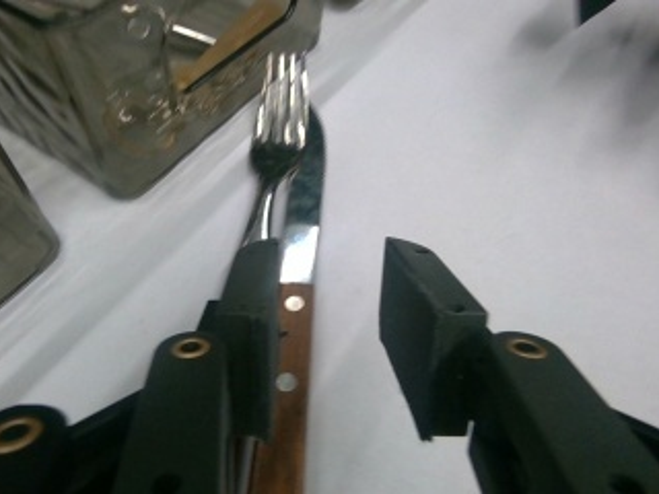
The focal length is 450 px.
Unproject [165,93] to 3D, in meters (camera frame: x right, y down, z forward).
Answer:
(-0.061, -0.057, 0.161)

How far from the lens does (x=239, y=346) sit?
7.4 cm

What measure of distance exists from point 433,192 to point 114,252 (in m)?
0.14

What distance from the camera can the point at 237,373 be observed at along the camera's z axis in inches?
2.96

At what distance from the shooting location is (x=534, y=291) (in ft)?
0.60

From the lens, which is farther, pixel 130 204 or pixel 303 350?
pixel 130 204

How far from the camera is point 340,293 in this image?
0.17 m

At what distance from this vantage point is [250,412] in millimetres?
77

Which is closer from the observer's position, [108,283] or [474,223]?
[108,283]

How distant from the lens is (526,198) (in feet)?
0.69

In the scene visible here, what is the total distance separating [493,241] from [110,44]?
0.524 feet

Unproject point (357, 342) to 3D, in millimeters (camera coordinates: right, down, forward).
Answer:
(9, 34, 160)

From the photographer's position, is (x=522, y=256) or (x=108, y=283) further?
(x=522, y=256)

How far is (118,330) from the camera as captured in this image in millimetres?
149

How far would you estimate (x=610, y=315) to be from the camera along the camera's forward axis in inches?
7.13

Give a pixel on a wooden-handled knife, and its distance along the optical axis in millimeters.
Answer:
(297, 299), 156 millimeters

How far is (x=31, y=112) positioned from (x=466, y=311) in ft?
0.57

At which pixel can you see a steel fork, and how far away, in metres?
(283, 101), 0.213 metres

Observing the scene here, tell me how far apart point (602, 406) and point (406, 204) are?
14.3cm
